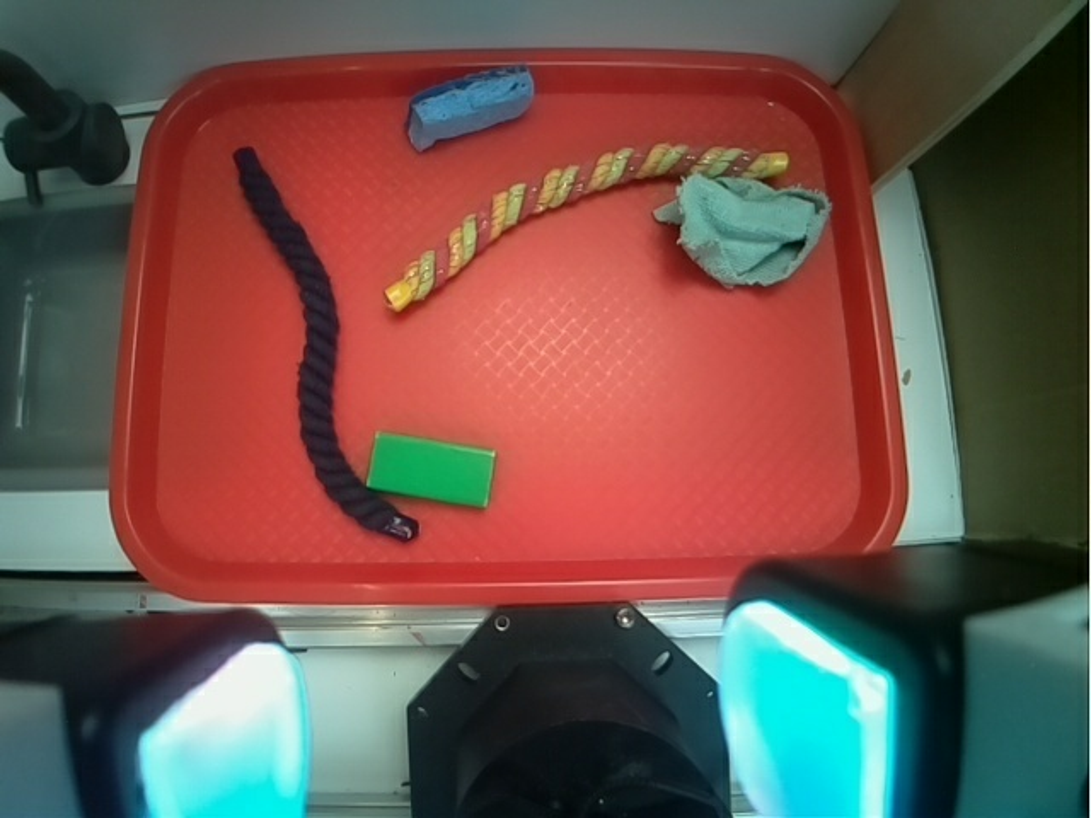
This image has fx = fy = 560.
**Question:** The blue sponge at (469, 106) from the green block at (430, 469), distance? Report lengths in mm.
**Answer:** 197 mm.

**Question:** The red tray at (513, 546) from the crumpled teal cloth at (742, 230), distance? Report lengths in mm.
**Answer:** 201 mm.

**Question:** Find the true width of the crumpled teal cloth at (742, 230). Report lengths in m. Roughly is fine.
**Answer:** 0.08 m.

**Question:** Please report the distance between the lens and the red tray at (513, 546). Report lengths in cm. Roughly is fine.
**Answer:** 29 cm.

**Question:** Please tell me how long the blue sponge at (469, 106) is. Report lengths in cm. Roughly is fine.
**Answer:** 7 cm.

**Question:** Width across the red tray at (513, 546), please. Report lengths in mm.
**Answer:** 411 mm.

